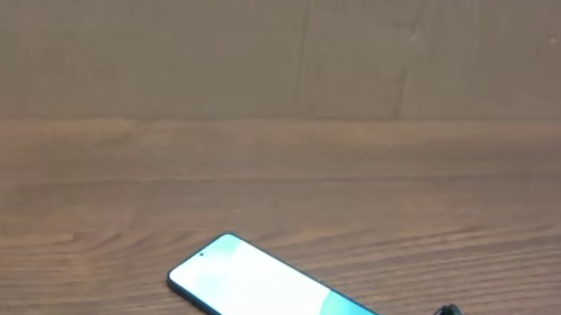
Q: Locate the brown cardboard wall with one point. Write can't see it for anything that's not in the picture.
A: [188, 16]
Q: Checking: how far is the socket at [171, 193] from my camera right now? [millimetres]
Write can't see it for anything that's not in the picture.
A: can't see it
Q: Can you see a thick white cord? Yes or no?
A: No
